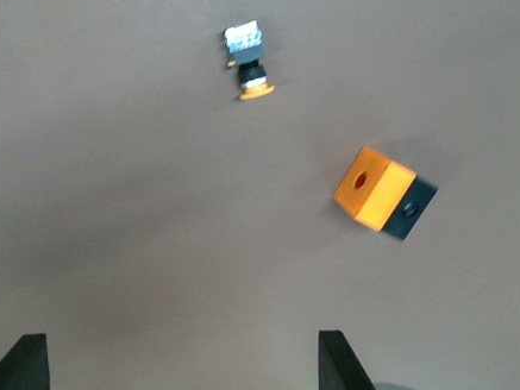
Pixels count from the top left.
<question>The orange cube at (377, 190) - right of the hand or not?</question>
<answer>yes</answer>
<question>Please tell me the depth of the orange cube at (377, 190) as seen from the camera. In cm, please. No need to be exact.</question>
<answer>49</answer>
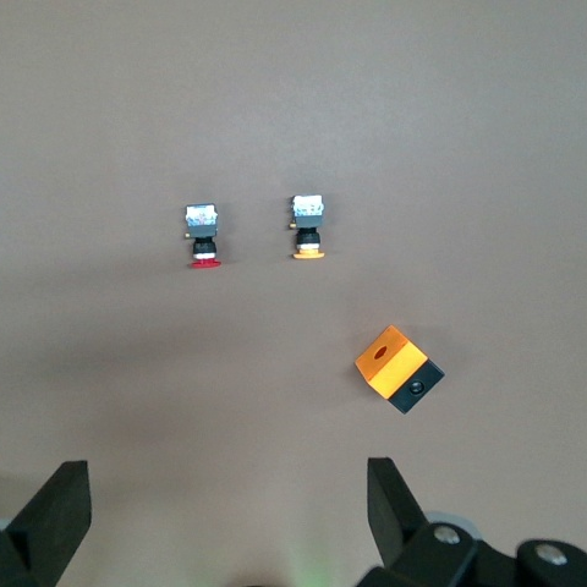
<question>The orange cube at (398, 367) - right of the hand or not?</question>
<answer>yes</answer>
<question>Please tell me the depth of the orange cube at (398, 367) as seen from the camera. In cm, please. No need to be exact.</question>
<answer>57</answer>
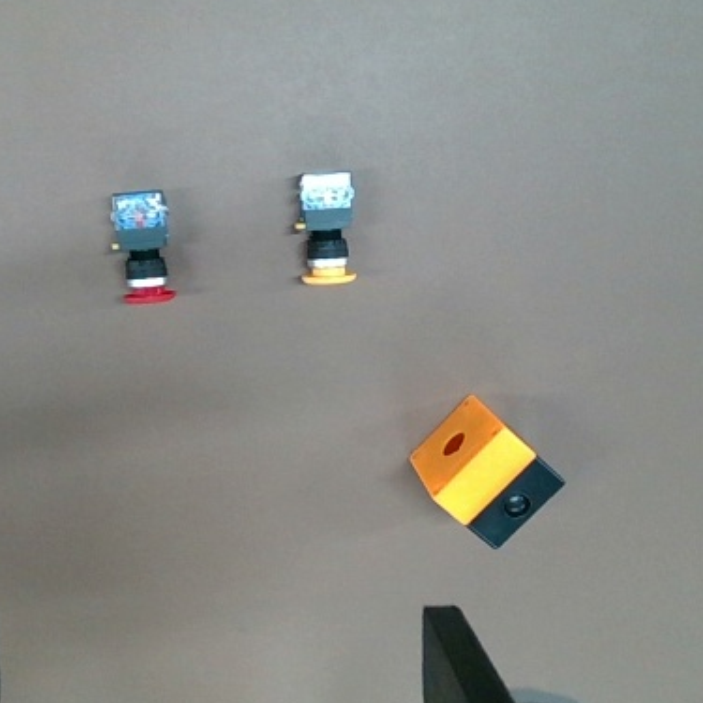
<question>The red button at (145, 248) - right of the hand or not?</question>
<answer>no</answer>
<question>Please tell me the depth of the red button at (145, 248) as seen from the camera. In cm, please. No need to be exact.</question>
<answer>50</answer>
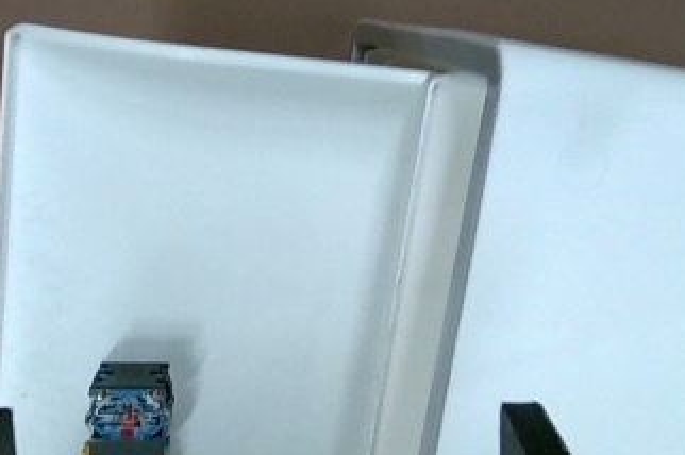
<question>The drawer at (243, 245) - right of the hand or not?</question>
<answer>no</answer>
<question>Please tell me the depth of the button at (122, 447) as seen from the camera. In cm, please. No need to be exact.</question>
<answer>36</answer>
